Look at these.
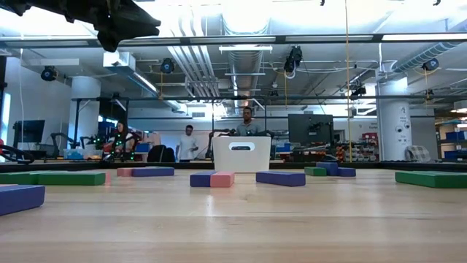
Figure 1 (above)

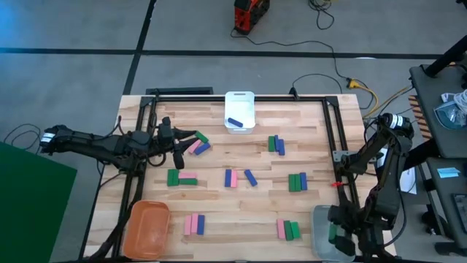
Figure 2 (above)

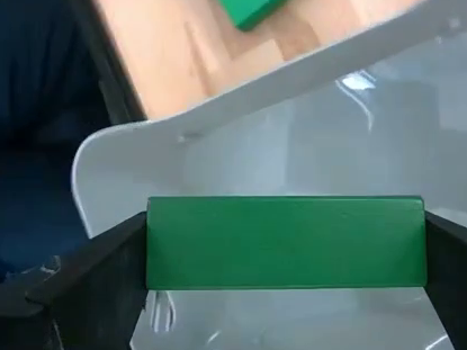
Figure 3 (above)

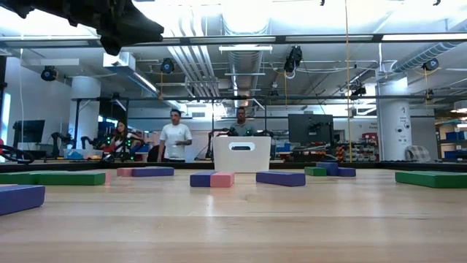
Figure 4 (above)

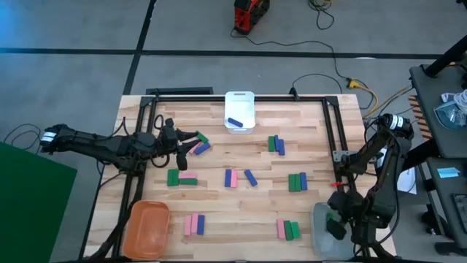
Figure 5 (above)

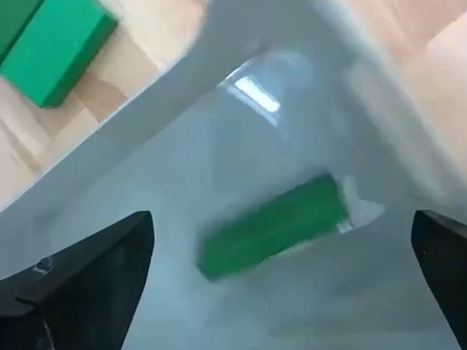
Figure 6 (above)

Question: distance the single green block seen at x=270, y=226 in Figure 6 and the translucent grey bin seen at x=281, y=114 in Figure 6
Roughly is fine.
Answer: About 6cm.

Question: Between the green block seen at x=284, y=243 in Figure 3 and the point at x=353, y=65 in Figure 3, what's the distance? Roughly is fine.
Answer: About 11cm.

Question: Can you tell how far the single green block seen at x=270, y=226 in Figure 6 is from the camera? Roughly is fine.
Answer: About 17cm.

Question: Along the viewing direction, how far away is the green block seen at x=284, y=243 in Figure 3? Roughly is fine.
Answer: About 10cm.

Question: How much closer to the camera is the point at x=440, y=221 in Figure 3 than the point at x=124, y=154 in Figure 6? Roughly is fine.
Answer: 11cm.

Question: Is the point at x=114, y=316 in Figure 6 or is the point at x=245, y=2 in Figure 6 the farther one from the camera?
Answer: The point at x=245, y=2 in Figure 6.

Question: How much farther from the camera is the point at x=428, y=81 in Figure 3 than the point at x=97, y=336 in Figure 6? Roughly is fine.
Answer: 9cm.

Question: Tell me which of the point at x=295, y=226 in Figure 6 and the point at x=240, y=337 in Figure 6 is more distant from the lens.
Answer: The point at x=240, y=337 in Figure 6.

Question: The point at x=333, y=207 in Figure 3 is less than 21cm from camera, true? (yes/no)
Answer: Yes.

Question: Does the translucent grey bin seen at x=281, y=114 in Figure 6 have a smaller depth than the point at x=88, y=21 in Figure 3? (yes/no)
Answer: Yes.

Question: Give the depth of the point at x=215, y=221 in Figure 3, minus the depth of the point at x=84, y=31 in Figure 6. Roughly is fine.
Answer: -8cm.

